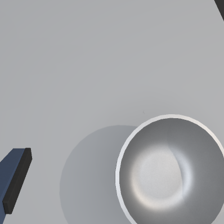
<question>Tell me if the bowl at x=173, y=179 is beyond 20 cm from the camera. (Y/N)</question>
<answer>Y</answer>
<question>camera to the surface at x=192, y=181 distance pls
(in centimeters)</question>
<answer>26.0 cm</answer>
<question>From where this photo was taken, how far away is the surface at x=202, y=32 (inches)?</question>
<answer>11.6 in</answer>
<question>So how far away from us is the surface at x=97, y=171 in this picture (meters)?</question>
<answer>0.244 m</answer>
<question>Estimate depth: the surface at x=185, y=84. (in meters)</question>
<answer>0.280 m</answer>
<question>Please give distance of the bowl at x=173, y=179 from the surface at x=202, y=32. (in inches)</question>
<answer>5.7 in</answer>
